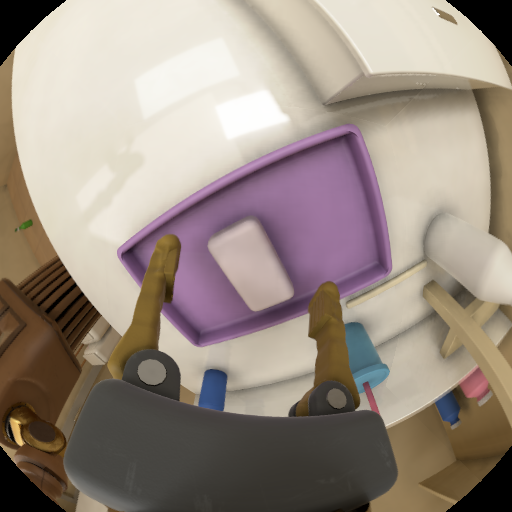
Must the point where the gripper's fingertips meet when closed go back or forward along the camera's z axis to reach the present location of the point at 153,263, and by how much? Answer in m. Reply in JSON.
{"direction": "back", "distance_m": 0.041}

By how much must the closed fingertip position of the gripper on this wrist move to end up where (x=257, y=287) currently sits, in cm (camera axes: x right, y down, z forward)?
(0.6, 1.5, 3.9)

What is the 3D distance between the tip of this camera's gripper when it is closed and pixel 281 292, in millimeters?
55

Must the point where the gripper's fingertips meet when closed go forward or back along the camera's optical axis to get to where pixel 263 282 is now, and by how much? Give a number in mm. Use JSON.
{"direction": "forward", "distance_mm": 37}

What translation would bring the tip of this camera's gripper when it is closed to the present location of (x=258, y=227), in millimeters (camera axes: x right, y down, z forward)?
(6, -37, 18)

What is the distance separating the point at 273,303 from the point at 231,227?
0.275ft

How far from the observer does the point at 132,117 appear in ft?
0.425

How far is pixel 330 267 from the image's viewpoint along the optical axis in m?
0.195

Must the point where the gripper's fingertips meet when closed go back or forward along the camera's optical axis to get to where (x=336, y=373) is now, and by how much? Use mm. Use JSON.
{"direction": "back", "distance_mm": 68}

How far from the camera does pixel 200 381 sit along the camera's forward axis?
1.069ft

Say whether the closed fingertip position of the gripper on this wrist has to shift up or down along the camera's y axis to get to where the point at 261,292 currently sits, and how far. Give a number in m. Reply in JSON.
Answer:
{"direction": "down", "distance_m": 0.020}

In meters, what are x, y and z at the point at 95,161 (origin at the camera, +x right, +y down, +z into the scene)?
(-0.183, -0.108, 0.145)

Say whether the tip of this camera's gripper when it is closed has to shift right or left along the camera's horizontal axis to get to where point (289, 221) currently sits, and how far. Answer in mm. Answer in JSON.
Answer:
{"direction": "right", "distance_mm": 35}

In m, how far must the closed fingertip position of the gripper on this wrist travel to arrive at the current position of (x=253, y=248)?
0.030

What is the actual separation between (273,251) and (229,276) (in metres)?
0.045

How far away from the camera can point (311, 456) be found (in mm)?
25

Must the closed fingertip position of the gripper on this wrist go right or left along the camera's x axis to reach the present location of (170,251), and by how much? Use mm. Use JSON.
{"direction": "left", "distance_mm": 47}

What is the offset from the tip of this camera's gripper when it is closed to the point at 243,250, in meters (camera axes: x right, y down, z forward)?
(-0.006, -0.018, 0.023)

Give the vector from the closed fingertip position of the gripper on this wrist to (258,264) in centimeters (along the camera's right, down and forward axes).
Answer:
(0.6, -0.6, 2.9)
